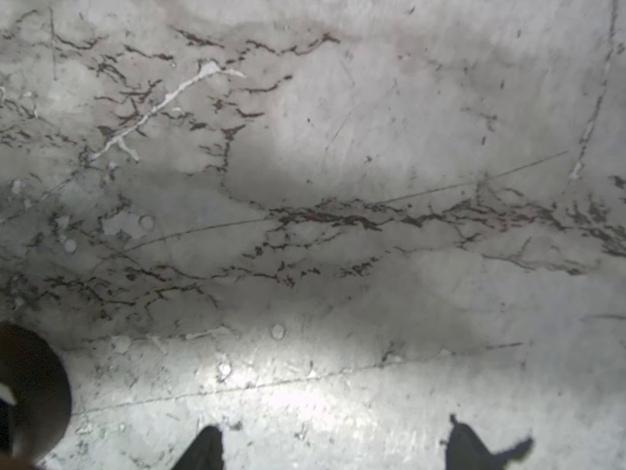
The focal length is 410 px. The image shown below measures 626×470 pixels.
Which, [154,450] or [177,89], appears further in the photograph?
[154,450]

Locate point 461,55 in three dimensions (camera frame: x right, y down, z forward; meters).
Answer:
(0.043, -0.048, 0.114)

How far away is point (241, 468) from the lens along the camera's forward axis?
145mm

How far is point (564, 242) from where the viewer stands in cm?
11.6

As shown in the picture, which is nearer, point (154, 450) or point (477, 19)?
point (477, 19)

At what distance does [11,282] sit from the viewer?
15.1cm

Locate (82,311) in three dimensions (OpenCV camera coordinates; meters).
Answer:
(-0.079, 0.024, 0.147)

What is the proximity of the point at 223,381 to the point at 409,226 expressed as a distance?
0.257 ft

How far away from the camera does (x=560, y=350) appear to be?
12.0cm

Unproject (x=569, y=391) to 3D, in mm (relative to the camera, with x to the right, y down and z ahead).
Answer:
(78, 44, 122)

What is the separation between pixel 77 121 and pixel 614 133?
0.536 feet

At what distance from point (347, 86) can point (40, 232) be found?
0.11 metres

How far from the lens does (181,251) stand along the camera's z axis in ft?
0.45

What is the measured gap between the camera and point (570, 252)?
0.12 metres

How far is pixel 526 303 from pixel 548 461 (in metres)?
0.05

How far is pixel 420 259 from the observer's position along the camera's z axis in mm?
124

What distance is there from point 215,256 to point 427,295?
0.224 ft

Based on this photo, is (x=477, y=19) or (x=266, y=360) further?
(x=266, y=360)

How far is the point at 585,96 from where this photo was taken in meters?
0.11

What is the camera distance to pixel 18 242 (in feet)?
0.49

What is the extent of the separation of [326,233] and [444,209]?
0.04 meters
